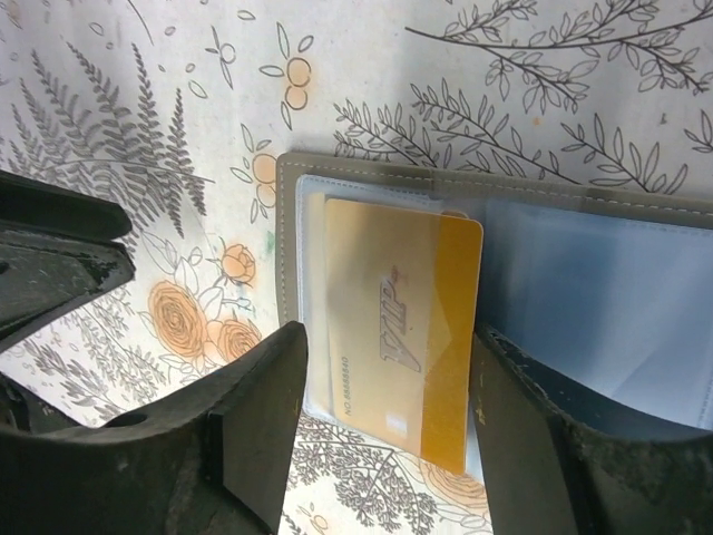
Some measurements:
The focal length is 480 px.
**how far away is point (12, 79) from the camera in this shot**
0.248 metres.

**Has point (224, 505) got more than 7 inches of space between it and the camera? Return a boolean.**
False

